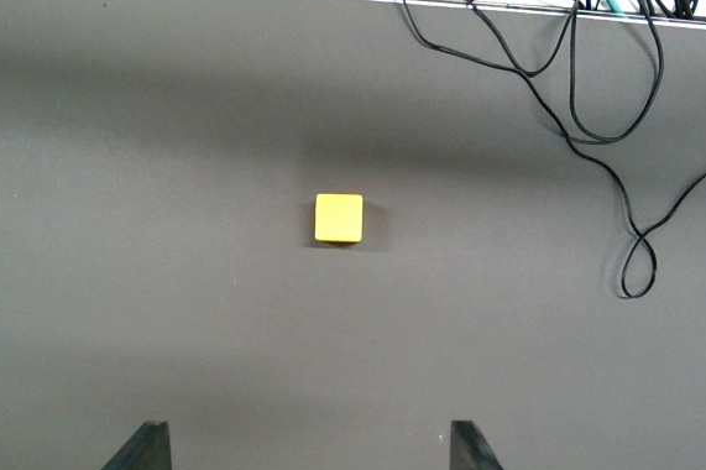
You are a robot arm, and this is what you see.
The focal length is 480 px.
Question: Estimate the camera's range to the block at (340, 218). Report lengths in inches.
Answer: Around 20.5 in.

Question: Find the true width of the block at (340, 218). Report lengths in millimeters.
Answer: Around 55 mm.

